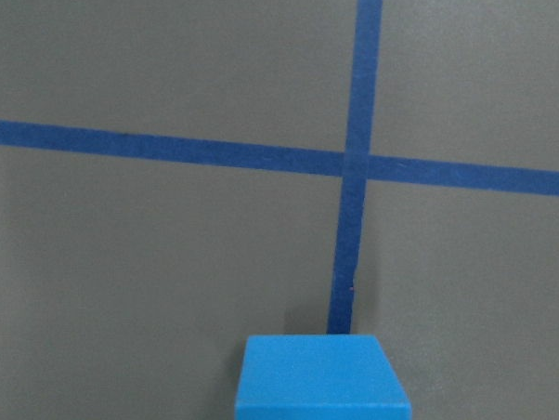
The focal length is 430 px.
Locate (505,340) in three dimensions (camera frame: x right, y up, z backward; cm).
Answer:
(9.6, -5.5, -18.1)

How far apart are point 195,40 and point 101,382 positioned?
149 millimetres

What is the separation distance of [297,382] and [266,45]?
12.5cm

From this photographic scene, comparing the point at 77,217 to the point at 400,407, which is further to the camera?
the point at 77,217

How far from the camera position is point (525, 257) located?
177 millimetres

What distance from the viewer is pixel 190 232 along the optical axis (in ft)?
0.582

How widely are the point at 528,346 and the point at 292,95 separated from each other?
0.474 ft

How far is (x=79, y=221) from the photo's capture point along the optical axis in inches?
6.98

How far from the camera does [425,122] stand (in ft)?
0.566

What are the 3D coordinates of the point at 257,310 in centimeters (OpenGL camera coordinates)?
(-0.9, -4.2, -18.0)

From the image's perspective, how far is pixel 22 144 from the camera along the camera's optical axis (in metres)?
0.175

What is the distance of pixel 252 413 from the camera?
0.113 m

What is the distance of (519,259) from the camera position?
6.98 inches

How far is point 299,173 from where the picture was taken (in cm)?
17.5

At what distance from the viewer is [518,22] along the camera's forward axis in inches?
6.65

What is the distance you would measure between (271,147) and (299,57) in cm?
3.7

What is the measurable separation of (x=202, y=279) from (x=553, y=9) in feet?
0.582

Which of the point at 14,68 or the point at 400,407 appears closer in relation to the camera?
the point at 400,407

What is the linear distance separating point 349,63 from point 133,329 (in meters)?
0.142

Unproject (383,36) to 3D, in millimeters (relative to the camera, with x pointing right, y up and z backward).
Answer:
(41, 69, -170)

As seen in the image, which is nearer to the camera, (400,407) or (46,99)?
(400,407)
